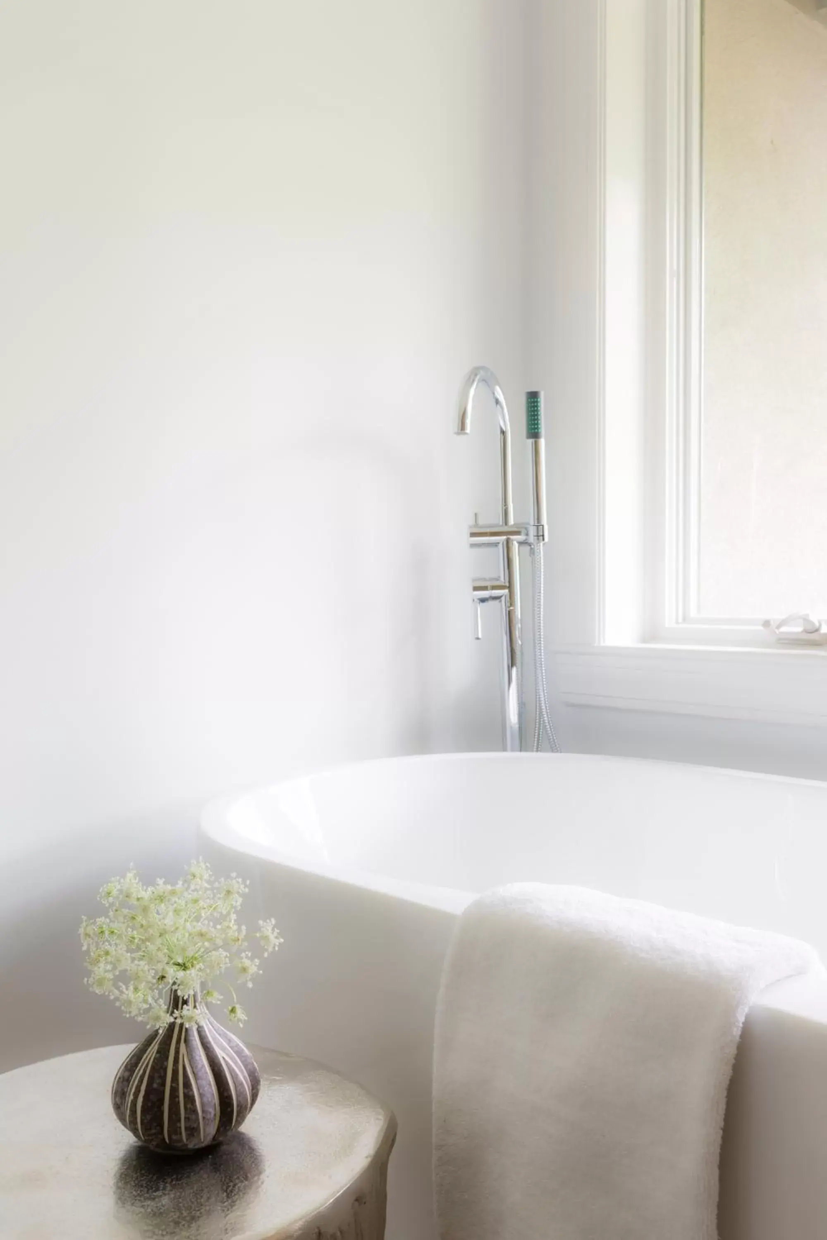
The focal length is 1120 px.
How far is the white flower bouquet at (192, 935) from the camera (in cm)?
94.7
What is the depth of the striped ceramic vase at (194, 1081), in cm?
92.9
